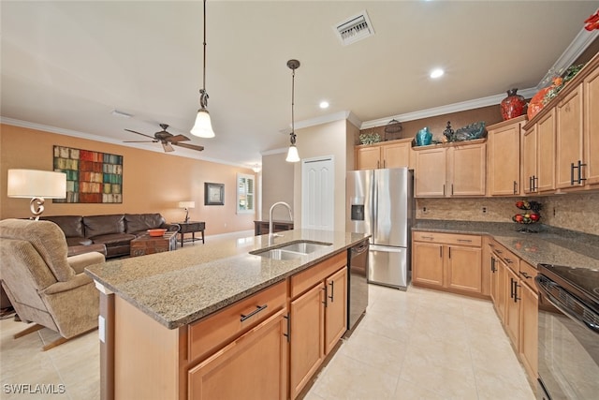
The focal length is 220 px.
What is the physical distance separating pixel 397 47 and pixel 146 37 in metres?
2.38

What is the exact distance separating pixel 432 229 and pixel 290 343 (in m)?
2.72

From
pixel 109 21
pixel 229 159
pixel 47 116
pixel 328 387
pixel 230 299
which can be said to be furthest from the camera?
pixel 229 159

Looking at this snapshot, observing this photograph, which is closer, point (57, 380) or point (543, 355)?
point (543, 355)

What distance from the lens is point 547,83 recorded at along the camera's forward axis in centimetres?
254

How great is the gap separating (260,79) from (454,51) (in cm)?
211

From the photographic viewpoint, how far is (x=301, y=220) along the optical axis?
4.17m

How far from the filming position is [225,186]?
7887 mm

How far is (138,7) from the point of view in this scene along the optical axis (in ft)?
5.63

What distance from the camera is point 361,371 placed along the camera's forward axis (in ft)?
5.46

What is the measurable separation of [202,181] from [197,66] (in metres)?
5.25

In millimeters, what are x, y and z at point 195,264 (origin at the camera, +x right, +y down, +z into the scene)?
(-630, 390, 1316)

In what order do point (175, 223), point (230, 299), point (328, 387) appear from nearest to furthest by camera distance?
point (230, 299) < point (328, 387) < point (175, 223)

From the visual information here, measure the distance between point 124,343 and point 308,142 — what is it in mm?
3659

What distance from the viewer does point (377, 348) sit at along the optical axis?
76.0 inches

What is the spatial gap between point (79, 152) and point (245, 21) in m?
5.35

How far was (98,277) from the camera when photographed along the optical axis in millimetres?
1072

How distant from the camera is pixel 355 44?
2096mm

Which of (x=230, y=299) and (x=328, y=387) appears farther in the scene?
(x=328, y=387)

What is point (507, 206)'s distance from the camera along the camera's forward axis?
3.11 metres

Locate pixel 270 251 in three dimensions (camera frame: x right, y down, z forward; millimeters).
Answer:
(-250, 437, 1851)

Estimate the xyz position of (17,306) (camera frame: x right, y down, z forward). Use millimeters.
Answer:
(-2602, 984, 2010)

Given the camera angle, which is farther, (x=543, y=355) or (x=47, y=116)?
(x=47, y=116)
